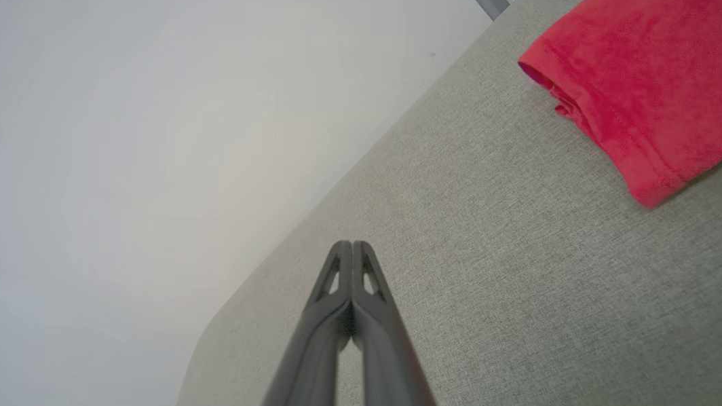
The z-distance from the camera to the point at x=678, y=93 is 154 mm.
The shirt near x=654, y=58 and the point at x=376, y=206 are 240 mm apart.
Seen from the camera, of the point at x=256, y=355 and the shirt near x=654, y=58 the further one is the point at x=256, y=355.
From where the picture was taken, the point at x=553, y=223 is about 190 mm away.
The point at x=391, y=269 lies at roughly 278 mm from the camera.
